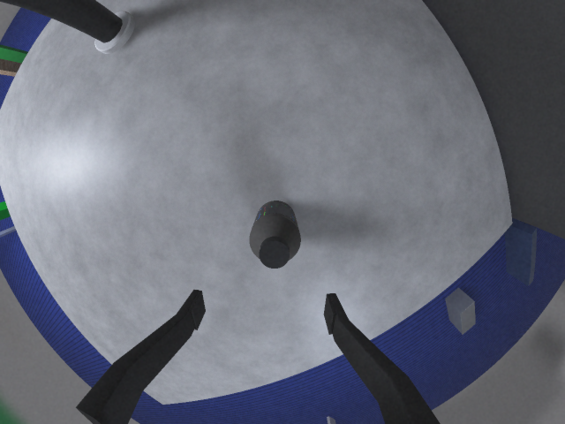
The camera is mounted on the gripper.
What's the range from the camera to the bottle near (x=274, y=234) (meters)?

0.228 m.

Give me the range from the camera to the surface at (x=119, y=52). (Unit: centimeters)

25.7 cm.

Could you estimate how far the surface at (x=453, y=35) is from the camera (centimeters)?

26.0 cm.

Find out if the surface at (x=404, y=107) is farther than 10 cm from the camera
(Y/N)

Y.

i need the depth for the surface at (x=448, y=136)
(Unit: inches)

12.0 in.

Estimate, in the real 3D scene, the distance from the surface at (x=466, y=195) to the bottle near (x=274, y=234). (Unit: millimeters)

382 mm.

